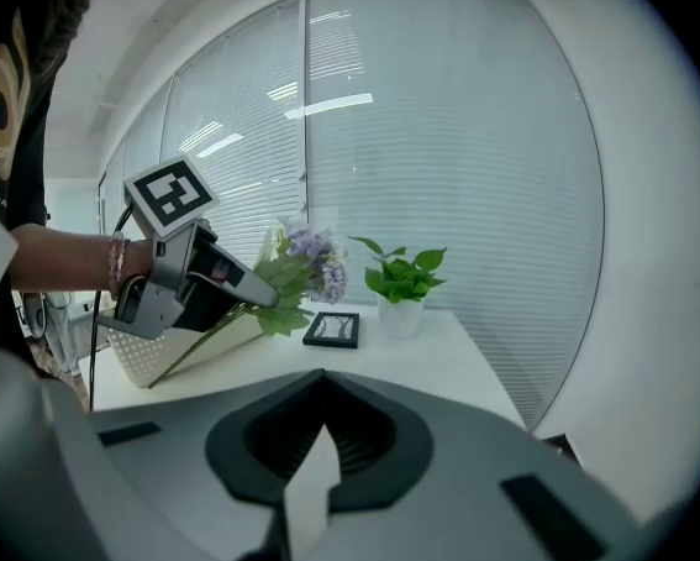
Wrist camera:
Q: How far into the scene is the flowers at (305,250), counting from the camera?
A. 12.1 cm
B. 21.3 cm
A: B.
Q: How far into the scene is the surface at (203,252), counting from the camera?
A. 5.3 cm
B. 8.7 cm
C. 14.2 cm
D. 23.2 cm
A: C.
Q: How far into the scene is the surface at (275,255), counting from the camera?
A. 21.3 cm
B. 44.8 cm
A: A.
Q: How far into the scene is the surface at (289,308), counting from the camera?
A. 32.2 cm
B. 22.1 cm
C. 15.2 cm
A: B.
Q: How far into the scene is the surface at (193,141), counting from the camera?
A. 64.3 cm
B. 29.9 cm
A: A.
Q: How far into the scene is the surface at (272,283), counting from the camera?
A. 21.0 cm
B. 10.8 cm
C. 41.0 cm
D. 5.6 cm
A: A.
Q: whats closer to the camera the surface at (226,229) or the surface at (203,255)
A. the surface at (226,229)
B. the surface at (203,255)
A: B.
